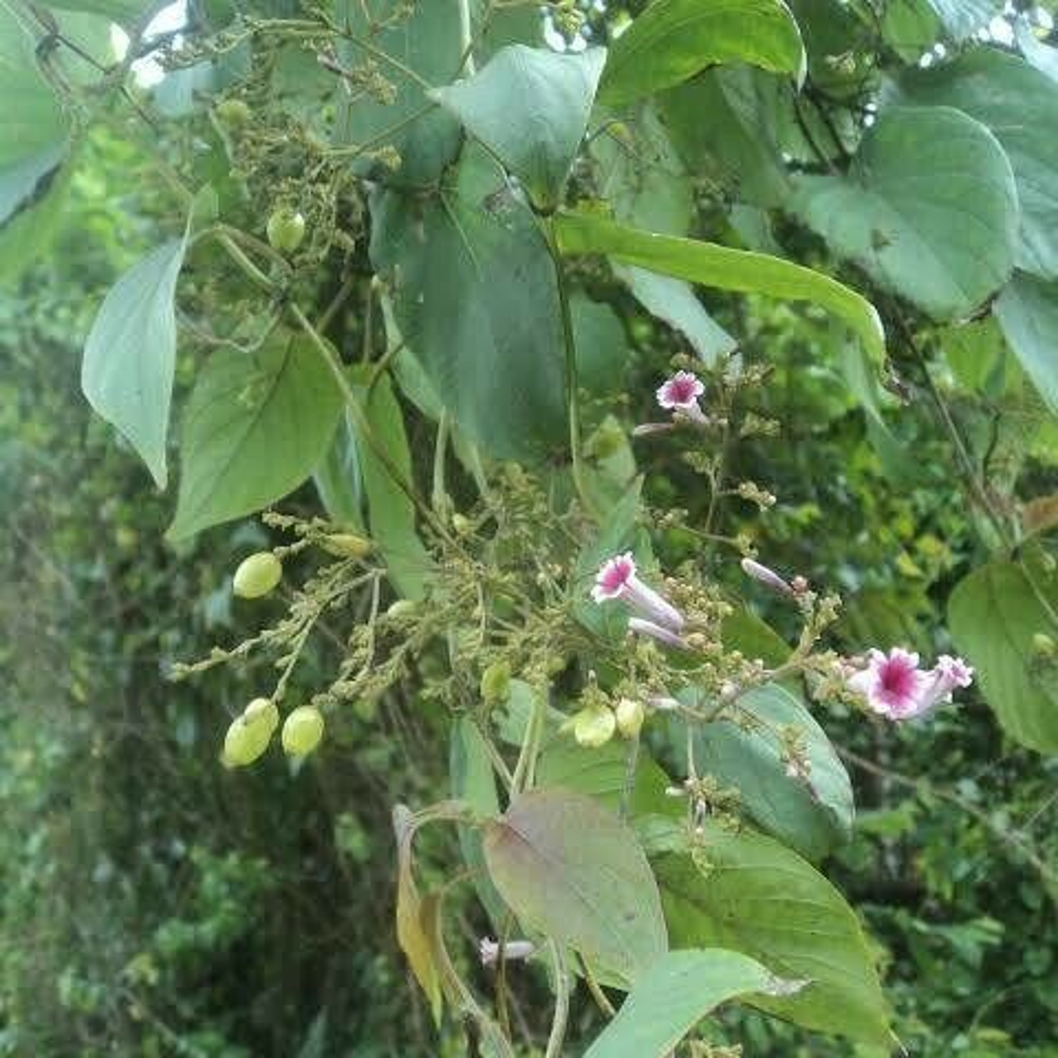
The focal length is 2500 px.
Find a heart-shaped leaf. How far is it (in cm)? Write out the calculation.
Location: (922, 210)
Edges: (803, 177), (1012, 258)
Size in pixels = sqrt((1012 - 803)^2 + (258 - 177)^2) = 224 px
Real size ≈ 3.7 cm
Depth = focal length * real size / size in pixels = 2500 * 3.7 / 224 = 41.3 cm
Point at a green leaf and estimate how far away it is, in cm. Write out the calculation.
Location: (724, 270)
Edges: (556, 221), (878, 318)
Size in pixels = sqrt((878 - 556)^2 + (318 - 221)^2) = 336 px
Real size ≈ 4.6 cm
Depth = focal length * real size / size in pixels = 2500 * 4.6 / 336 = 34.2 cm
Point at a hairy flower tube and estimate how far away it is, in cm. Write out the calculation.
Location: (633, 594)
Edges: (600, 567), (682, 627)
Size in pixels = sqrt((682 - 600)^2 + (627 - 567)^2) = 102 px
Real size ≈ 1.4 cm
Depth = focal length * real size / size in pixels = 2500 * 1.4 / 102 = 34.3 cm
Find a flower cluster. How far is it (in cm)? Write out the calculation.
Location: (909, 684)
Edges: (849, 686), (973, 679)
Size in pixels = sqrt((973 - 849)^2 + (686 - 679)^2) = 124 px
Real size ≈ 1.7 cm
Depth = focal length * real size / size in pixels = 2500 * 1.7 / 124 = 34.3 cm
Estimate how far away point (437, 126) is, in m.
0.39
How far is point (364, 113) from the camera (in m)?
0.39
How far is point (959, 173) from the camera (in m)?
0.41
